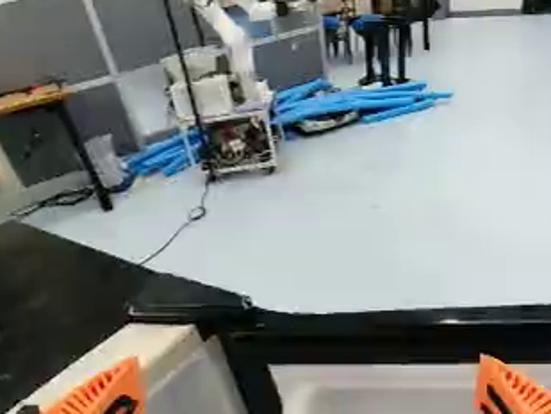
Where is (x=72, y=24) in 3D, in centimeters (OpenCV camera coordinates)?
(-124.0, -109.9, 290.6)

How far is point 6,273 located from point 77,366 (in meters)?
0.195

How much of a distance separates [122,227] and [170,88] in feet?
2.754

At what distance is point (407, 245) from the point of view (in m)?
1.790

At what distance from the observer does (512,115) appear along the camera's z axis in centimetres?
298.6

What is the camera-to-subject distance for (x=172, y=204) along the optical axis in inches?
104.49

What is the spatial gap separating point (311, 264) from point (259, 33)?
7.795 feet

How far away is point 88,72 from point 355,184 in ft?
6.254

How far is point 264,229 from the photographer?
2.143 m

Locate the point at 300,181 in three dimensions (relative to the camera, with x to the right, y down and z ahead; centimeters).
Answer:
(15.6, -14.4, 262.6)

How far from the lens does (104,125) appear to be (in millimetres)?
3146

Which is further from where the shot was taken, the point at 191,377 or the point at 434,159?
the point at 434,159

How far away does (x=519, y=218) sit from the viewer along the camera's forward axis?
1.809 meters

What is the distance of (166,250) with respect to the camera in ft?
7.020

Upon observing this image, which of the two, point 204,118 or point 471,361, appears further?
point 204,118

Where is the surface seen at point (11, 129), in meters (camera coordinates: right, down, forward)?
(-1.621, -0.457, 2.841)

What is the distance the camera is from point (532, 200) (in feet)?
6.309

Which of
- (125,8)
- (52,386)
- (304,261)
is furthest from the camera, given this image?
(125,8)

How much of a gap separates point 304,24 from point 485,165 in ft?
6.806

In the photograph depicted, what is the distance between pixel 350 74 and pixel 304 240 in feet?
10.264

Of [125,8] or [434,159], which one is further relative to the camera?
[125,8]

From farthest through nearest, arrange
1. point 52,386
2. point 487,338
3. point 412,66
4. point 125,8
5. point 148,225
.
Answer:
point 412,66 → point 125,8 → point 148,225 → point 52,386 → point 487,338

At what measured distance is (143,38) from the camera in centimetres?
313.4
